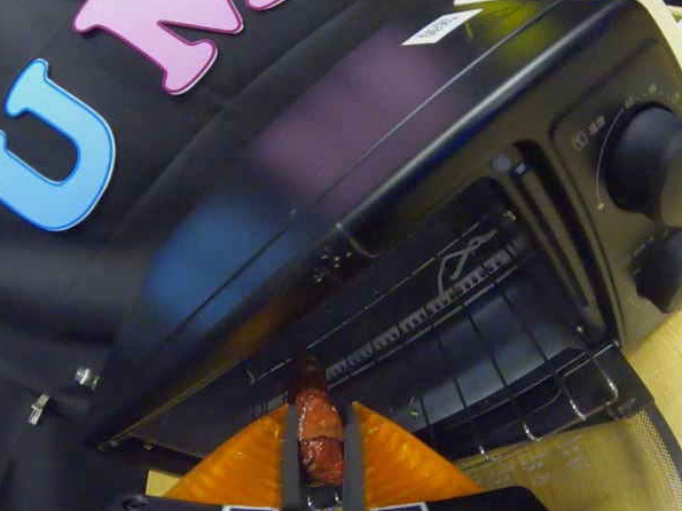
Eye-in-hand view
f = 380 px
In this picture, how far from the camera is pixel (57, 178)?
524 millimetres
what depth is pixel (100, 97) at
476 millimetres
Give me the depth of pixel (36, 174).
509 millimetres
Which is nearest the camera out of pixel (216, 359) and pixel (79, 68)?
pixel (216, 359)
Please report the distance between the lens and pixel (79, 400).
670 millimetres
